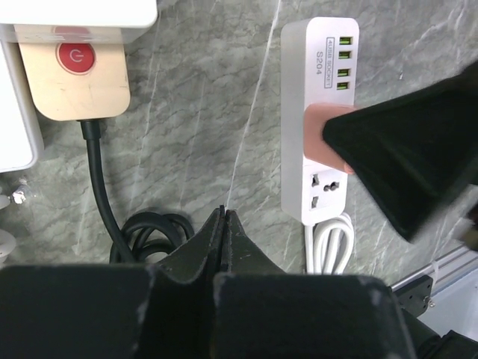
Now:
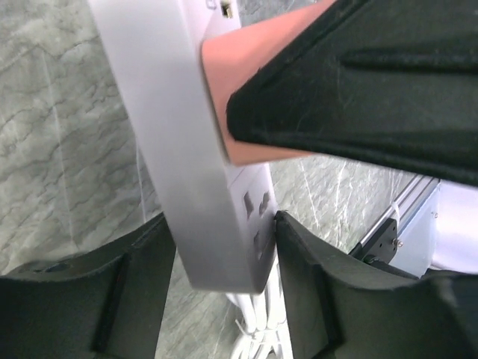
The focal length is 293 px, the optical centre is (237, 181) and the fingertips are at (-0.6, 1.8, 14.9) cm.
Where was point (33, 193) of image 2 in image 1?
[170, 163]
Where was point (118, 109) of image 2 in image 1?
[236, 122]
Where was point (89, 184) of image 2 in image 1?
[202, 167]
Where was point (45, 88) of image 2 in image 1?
[199, 99]
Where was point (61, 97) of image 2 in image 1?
[205, 106]
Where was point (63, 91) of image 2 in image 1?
[208, 102]
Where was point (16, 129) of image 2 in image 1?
[175, 120]
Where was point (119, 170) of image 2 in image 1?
[223, 163]
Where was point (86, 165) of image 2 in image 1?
[204, 154]
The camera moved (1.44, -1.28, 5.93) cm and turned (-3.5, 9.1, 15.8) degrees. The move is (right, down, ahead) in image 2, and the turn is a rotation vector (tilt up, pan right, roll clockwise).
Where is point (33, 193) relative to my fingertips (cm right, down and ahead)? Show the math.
Match in image 1: (170, 163)
Lens distortion: small
With the camera's turn undone = (170, 163) rotated by (3.5, -9.1, -15.8) degrees = (114, 170)
Parallax in x = 114 - 33 = 81 px
Pixels from centre = 114 - 237 = -123 px
Depth = (focal length · move right - pixels from centre · move ahead) / parallax = (293 · 1.44 - (-123) · 5.93) / 81 = (421.92 - (-729.39)) / 81 = 1151.31 / 81 = 14.2 cm
Right of the camera = (x - centre x) · depth / focal length = (33 - 237) · 14.2 / 293 = -9.9 cm
Down from the camera = (y - centre y) · depth / focal length = (193 - 181) · 14.2 / 293 = 0.6 cm
Offset = (right, down, depth) - fingertips = (-9.9, 0.6, 14.2) - (-0.6, 1.8, 14.9) = (-9.3, -1.2, -0.7) cm
Between the fingers? no
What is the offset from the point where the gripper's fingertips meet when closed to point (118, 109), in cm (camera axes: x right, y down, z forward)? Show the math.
Match in image 1: (236, 122)
Lens distortion: small
With the camera's turn undone = (236, 122) rotated by (3.5, -9.1, -15.8) degrees = (170, 111)
Parallax in x = 170 - 118 = 52 px
Pixels from centre = 170 - 237 = -67 px
Depth = (focal length · move right - pixels from centre · move ahead) / parallax = (293 · 1.44 - (-67) · 5.93) / 52 = (421.92 - (-397.31)) / 52 = 819.23 / 52 = 15.8 cm
Right of the camera = (x - centre x) · depth / focal length = (118 - 237) · 15.8 / 293 = -6.4 cm
Down from the camera = (y - centre y) · depth / focal length = (109 - 181) · 15.8 / 293 = -3.9 cm
Offset = (right, down, depth) - fingertips = (-6.4, -3.9, 15.8) - (-0.6, 1.8, 14.9) = (-5.8, -5.7, 0.9) cm
Between the fingers? no
